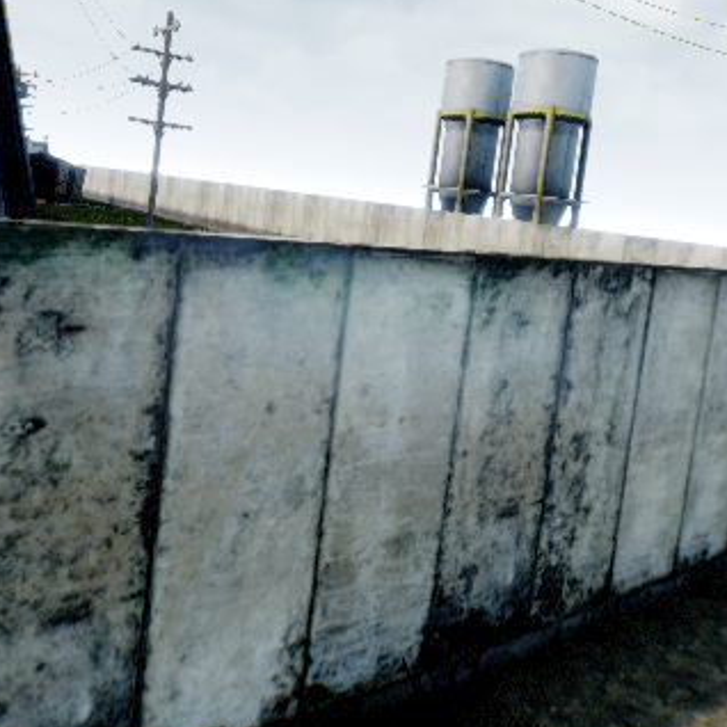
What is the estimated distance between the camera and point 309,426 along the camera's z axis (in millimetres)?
5068

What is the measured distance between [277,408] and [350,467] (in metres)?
0.83

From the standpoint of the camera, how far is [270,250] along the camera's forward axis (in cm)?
451

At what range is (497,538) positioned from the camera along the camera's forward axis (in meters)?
6.62

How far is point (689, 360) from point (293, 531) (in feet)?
16.0

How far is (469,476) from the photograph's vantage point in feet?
20.4

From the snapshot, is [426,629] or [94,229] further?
[426,629]

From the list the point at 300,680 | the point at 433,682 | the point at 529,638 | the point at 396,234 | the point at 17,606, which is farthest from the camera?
the point at 396,234

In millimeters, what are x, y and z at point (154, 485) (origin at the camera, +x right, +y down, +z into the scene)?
(-1249, 695, 4467)

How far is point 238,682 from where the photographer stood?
207 inches

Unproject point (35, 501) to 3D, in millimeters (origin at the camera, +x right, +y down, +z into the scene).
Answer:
(-1779, 720, 4051)

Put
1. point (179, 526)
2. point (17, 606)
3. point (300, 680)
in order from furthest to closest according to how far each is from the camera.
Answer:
point (300, 680)
point (179, 526)
point (17, 606)

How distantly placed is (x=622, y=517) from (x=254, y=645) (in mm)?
4183

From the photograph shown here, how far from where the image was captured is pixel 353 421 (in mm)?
5294

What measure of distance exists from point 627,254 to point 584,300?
74.1 ft

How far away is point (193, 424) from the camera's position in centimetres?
451

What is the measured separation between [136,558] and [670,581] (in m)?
6.39

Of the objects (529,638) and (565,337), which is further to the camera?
(529,638)

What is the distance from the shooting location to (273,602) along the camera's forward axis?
5266 millimetres

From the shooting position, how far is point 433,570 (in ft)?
20.3

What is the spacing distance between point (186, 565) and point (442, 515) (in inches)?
86.3

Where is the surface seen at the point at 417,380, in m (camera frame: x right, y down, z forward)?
(0.39, 0.09, 5.58)

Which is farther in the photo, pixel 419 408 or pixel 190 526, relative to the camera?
pixel 419 408
